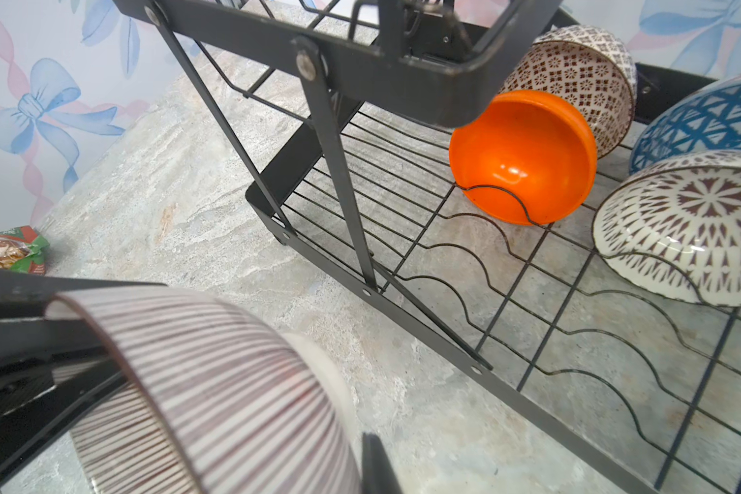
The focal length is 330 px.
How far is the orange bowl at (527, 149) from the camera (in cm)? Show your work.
Actual size ~ 11.0 cm
Edges: (475, 203), (581, 114)
Size in pixels = sqrt((581 - 475)**2 + (203 - 114)**2) = 138 px
Depth = focal length * actual size / size in pixels = 330 * 11.0 / 138 = 26.3 cm
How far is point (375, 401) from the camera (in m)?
0.290
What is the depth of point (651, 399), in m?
0.244
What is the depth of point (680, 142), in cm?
23.6
